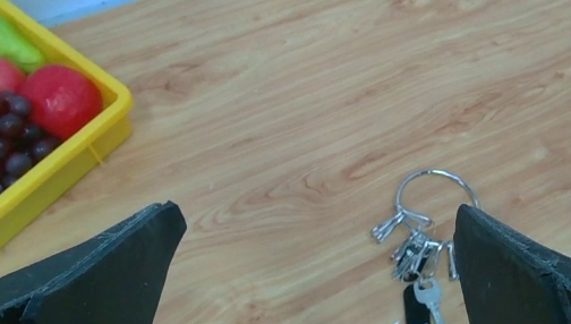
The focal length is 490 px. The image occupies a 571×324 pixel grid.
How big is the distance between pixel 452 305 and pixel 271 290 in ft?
0.530

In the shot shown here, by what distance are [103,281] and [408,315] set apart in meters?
0.366

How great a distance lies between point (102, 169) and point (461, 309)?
37.4cm

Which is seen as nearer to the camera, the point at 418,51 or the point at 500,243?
the point at 500,243

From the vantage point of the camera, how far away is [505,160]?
1.629 feet

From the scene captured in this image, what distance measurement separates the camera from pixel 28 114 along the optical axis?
1.509 feet

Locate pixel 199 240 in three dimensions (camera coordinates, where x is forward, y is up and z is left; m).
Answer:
(0.469, -0.074, 0.080)

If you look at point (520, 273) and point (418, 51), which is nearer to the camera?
point (520, 273)

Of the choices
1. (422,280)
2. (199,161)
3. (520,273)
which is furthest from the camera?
(199,161)

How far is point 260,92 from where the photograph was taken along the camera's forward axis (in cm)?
55.4

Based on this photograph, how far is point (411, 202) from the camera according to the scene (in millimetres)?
478

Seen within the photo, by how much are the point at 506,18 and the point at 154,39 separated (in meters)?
0.438

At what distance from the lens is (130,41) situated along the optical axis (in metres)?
0.601

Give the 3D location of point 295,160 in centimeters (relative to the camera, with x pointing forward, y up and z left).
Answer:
(50.8, 0.2, -1.1)

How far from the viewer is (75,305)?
0.297 feet

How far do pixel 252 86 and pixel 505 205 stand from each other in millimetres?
299

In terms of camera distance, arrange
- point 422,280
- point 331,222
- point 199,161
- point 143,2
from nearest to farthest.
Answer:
point 422,280 → point 331,222 → point 199,161 → point 143,2

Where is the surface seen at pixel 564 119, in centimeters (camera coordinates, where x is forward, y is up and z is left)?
(51.8, 4.7, -30.8)

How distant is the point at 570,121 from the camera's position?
51.7 centimetres

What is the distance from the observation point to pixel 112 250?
0.348 ft

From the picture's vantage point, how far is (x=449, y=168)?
0.495 metres

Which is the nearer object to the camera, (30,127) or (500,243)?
(500,243)

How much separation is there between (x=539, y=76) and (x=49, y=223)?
55.0cm
